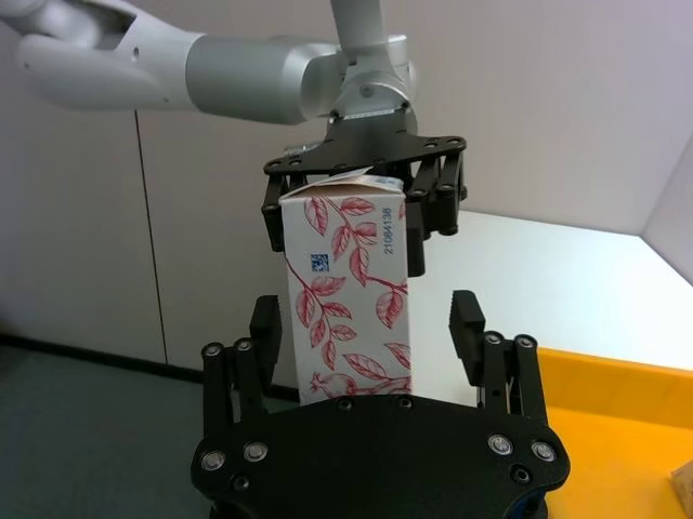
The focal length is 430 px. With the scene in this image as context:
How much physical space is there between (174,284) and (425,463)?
1017 mm

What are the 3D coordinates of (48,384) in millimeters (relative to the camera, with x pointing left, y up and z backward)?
(830, -353, -1164)

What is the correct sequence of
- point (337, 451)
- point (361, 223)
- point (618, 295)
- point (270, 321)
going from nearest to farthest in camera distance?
1. point (337, 451)
2. point (361, 223)
3. point (270, 321)
4. point (618, 295)

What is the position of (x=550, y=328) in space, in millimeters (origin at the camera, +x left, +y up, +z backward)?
(-262, -92, -548)

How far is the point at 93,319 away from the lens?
1125 mm

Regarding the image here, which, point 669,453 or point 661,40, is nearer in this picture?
point 669,453

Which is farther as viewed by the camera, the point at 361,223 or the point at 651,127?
the point at 651,127

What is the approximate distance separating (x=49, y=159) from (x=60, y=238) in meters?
0.200

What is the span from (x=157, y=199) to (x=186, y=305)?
28.2 centimetres

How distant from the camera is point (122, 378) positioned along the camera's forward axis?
1190 millimetres

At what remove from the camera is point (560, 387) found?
390 millimetres

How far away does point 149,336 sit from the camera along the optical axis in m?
1.121

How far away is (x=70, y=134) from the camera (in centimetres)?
85.6

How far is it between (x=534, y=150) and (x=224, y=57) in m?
0.613

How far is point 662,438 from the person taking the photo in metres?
0.385

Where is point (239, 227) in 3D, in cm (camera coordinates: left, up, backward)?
(23.2, 6.3, -91.1)

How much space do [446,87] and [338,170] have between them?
0.643m

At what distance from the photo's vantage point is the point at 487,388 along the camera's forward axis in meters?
0.135

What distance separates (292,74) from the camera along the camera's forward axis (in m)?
0.372

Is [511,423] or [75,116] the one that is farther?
[75,116]

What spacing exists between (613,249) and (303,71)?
665 millimetres

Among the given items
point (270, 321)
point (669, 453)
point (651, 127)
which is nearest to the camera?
point (270, 321)

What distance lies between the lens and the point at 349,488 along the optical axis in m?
0.097
